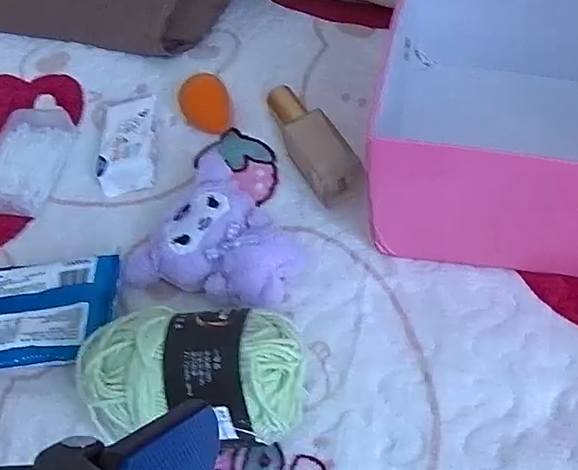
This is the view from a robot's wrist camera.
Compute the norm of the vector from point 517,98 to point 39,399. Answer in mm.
Best guess: 416 millimeters.
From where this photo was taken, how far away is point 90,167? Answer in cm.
50.6 centimeters, roughly.
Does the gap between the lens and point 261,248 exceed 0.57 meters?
no
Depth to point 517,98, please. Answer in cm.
Point 517,98 sits about 49.1 centimeters away.
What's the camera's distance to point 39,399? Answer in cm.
Roughly 37.6 centimeters.
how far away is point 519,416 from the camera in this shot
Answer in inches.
Roughly 13.5 inches from the viewpoint.
